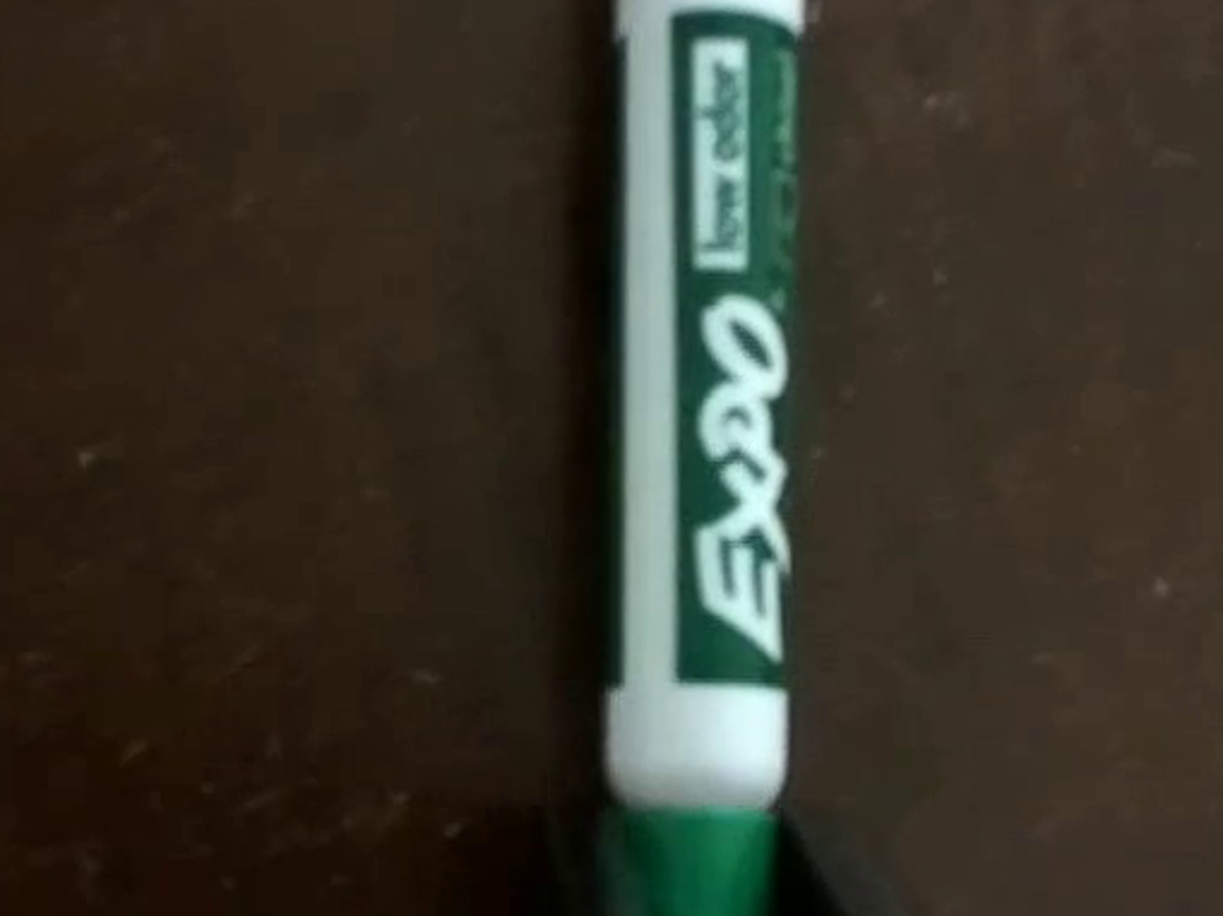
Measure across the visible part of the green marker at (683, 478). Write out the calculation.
True span ~ 1.7 cm
Edge pixels: (612, 477), (790, 480)
Apparent span = sqrt((790 - 612)**2 + (480 - 477)**2) = 178 px
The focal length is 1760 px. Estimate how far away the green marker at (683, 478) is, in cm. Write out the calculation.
Distance = focal length * true span / apparent span = 1760 * 1.7 / 178 = 16.8 cm
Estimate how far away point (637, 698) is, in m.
0.166
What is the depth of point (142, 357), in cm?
17.5
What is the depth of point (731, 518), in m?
0.164
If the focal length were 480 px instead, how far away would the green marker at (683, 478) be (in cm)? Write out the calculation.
Distance = focal length * true span / apparent span = 480 * 1.7 / 178 = 4.6 cm
